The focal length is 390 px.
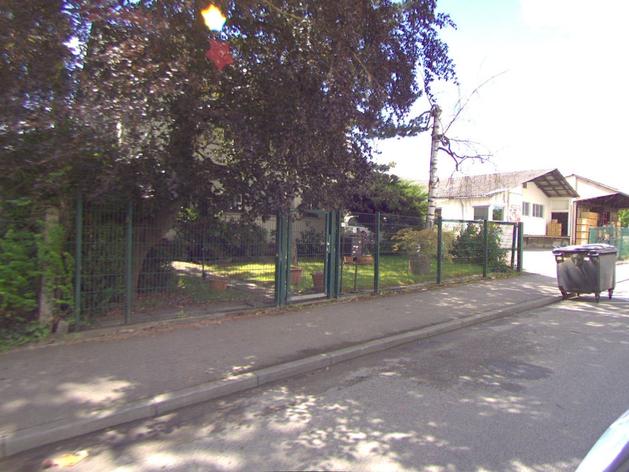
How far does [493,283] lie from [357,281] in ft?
13.4

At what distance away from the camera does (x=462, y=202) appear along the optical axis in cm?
2893

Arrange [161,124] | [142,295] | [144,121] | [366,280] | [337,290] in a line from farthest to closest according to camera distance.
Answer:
[366,280] → [337,290] → [142,295] → [161,124] → [144,121]

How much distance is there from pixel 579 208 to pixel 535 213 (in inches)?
344

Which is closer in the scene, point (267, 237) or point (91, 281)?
point (91, 281)

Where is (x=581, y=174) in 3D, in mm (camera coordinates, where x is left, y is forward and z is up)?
(-28130, 41312, 6211)

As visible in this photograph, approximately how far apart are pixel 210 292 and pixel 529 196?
120ft

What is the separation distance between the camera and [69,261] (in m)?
5.14

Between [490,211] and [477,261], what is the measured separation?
1523cm

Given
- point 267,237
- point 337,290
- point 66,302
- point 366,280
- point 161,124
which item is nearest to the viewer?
point 161,124

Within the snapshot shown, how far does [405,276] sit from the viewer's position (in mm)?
10328

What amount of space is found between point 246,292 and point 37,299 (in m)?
3.75

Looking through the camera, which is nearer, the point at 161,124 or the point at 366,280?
the point at 161,124

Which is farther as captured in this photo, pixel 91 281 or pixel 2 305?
pixel 91 281

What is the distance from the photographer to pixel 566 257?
375 inches

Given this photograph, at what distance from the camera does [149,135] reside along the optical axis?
15.6 ft

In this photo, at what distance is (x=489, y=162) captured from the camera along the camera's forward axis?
13404 millimetres

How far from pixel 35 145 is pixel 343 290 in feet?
19.0

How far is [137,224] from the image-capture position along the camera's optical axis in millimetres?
6235

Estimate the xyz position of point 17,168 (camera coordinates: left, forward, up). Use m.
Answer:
(3.51, 4.57, 0.77)

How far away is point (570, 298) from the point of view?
31.1 ft

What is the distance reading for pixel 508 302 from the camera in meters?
8.06

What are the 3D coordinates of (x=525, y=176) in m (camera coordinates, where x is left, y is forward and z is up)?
(-16.87, 31.34, 4.62)
